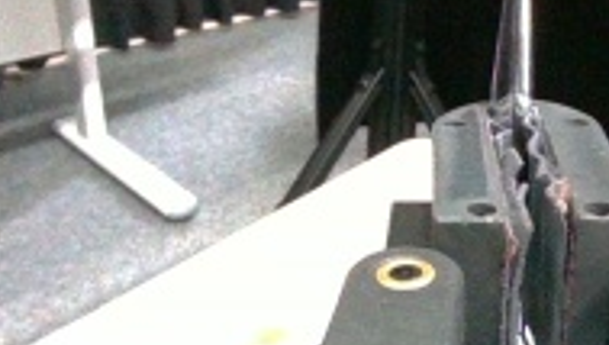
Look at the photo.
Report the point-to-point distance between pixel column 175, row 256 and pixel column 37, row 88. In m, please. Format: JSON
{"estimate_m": 0.93}
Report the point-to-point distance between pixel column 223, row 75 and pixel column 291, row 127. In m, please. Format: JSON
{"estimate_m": 0.41}
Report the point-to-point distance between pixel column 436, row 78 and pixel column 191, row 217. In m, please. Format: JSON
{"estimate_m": 0.60}
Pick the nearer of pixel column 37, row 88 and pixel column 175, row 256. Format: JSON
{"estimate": "pixel column 175, row 256"}
